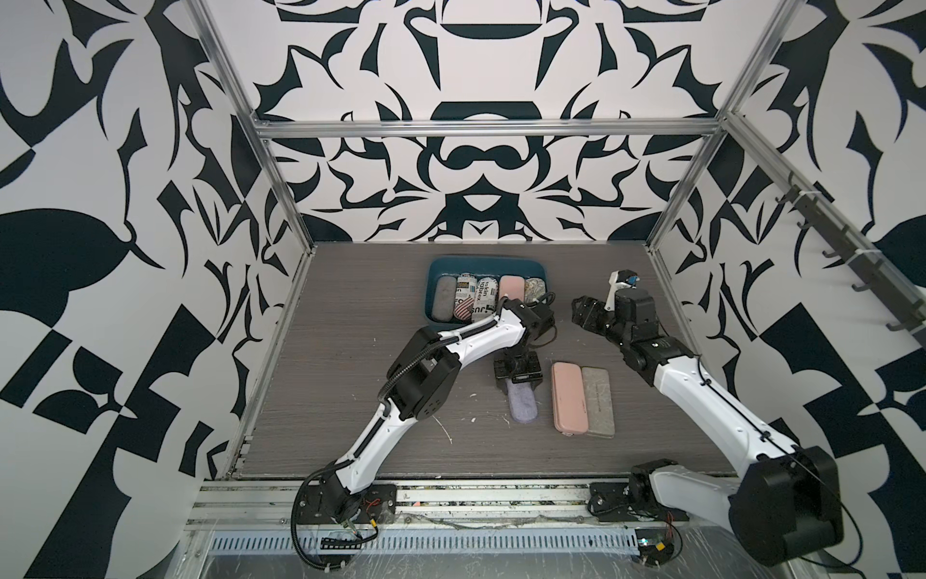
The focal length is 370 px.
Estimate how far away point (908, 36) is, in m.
0.558
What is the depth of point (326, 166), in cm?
105.0
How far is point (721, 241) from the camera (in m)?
0.969
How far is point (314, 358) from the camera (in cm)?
97.6
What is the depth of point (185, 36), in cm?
74.6
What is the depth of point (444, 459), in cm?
81.8
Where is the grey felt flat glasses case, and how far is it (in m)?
(600, 421), 0.836 m
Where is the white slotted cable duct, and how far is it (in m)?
(563, 539), 0.721 m
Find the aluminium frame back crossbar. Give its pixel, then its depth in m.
(703, 125), 0.944 m
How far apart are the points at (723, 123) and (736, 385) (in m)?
0.659
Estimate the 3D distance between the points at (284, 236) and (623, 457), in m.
1.108
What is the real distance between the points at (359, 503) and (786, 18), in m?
1.280
